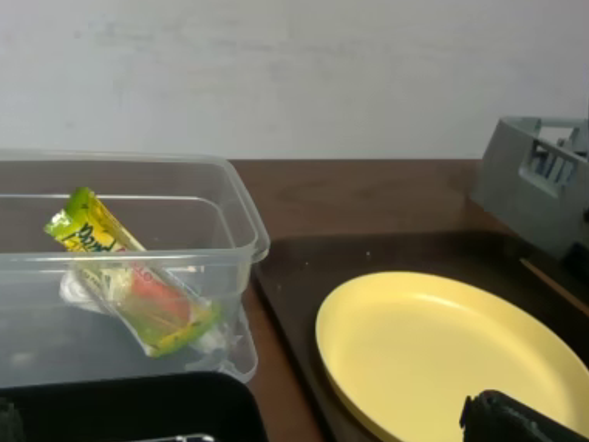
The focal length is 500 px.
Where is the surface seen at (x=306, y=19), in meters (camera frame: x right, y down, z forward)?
(0.012, -0.230, 0.587)

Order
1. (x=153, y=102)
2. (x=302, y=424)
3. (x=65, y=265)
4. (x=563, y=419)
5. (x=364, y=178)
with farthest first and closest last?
(x=364, y=178) → (x=153, y=102) → (x=563, y=419) → (x=302, y=424) → (x=65, y=265)

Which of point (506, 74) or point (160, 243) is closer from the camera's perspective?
point (160, 243)

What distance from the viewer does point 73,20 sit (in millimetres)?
495

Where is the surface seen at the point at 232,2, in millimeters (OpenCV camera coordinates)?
(-68, -235, 546)

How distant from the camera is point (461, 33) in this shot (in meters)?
0.673

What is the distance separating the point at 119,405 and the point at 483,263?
0.373 meters

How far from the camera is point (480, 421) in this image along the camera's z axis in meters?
0.087

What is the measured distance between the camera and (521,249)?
53.0 cm

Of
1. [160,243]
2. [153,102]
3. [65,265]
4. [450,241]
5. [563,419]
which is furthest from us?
[153,102]

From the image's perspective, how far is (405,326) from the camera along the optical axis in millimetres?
389

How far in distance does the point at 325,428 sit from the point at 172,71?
16.51 inches

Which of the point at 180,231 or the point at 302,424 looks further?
the point at 180,231

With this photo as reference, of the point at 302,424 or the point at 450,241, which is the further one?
the point at 450,241

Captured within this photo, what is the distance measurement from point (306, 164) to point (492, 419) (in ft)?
1.917

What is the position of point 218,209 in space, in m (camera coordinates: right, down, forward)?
(-0.055, -0.008, 0.357)

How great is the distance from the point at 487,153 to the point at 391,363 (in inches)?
14.45

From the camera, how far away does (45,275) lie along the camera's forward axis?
23.4 cm

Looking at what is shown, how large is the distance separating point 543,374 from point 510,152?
30.2cm

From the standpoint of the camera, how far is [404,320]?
39.5 centimetres

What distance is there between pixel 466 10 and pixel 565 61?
0.654 ft

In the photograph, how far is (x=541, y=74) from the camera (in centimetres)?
75.7

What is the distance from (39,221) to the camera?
342 mm
